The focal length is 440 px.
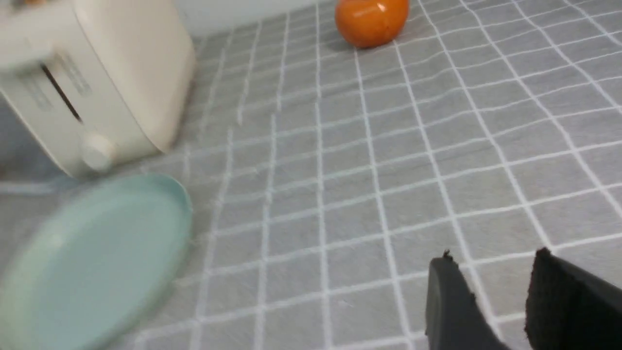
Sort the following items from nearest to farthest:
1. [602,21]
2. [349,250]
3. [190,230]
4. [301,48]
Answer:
[349,250] < [190,230] < [602,21] < [301,48]

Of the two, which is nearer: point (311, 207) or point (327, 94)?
point (311, 207)

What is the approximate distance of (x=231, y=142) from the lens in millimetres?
487

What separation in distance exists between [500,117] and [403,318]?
207 mm

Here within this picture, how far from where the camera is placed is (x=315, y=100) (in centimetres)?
50.5

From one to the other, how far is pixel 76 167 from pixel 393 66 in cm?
37.2

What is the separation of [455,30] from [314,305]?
1.262 feet

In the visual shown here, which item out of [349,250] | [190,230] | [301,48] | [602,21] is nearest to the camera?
[349,250]

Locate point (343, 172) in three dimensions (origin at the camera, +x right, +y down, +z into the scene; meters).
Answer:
(0.021, -0.009, 0.393)

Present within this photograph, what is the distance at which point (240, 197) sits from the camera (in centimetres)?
41.5

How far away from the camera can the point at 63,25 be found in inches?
15.41

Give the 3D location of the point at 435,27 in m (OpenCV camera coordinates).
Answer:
(0.143, -0.193, 0.550)

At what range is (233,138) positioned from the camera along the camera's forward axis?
0.490 metres

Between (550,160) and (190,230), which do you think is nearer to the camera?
(550,160)

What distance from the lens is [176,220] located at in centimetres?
41.5

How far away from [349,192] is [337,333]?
0.419 feet

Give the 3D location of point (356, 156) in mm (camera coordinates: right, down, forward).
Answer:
(34, -24, 405)

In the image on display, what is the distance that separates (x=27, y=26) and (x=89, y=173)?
168mm

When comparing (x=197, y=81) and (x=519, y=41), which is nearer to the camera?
(x=519, y=41)

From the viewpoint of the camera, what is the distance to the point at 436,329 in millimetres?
83

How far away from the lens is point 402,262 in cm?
30.4

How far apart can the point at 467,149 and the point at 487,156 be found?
18mm

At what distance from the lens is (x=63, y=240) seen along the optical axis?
450 mm
